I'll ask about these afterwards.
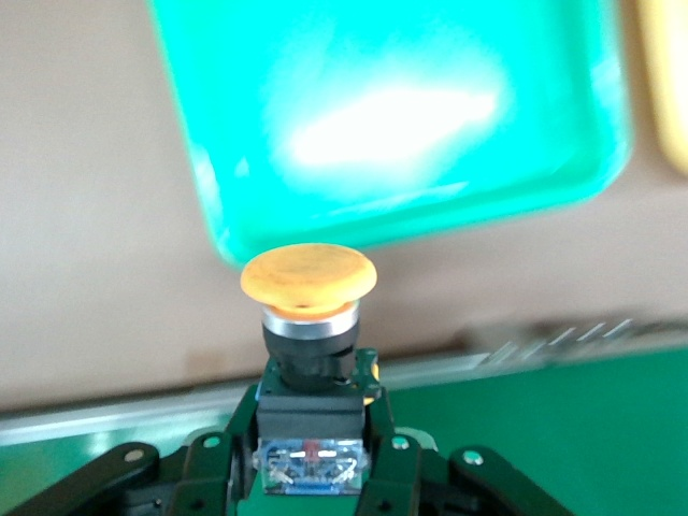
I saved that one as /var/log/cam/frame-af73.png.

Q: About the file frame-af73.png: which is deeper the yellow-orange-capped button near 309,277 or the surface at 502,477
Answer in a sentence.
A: I think the yellow-orange-capped button near 309,277.
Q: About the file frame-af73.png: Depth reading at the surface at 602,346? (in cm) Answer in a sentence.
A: It's about 21.5 centimeters away.
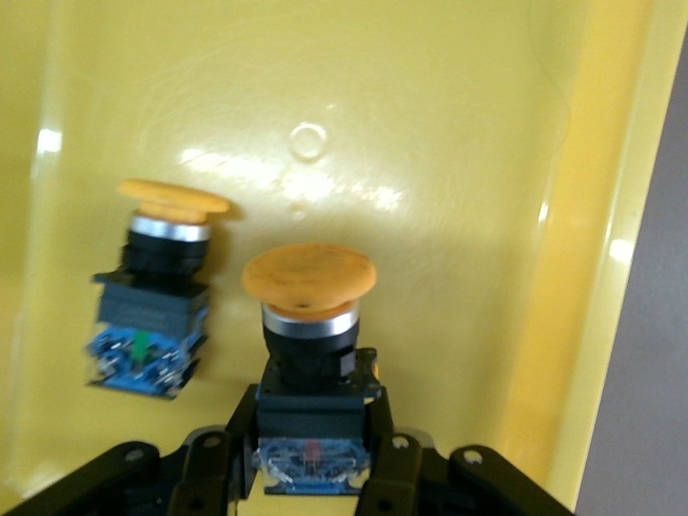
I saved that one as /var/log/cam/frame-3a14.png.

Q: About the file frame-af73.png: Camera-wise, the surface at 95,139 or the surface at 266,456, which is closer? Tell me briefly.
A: the surface at 266,456
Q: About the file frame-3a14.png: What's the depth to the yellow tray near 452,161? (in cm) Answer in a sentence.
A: The camera is 18.1 centimeters from the yellow tray near 452,161.
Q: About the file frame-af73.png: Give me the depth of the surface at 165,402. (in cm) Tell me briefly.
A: Close to 24.5 centimeters.
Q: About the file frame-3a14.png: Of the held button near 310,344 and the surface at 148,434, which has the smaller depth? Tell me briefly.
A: The held button near 310,344, it seems.
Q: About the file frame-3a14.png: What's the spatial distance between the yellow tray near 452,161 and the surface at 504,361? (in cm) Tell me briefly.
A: Somewhere around 9.4 centimeters.
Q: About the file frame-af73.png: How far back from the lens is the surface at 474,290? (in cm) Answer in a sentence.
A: The depth is 27.8 centimeters.
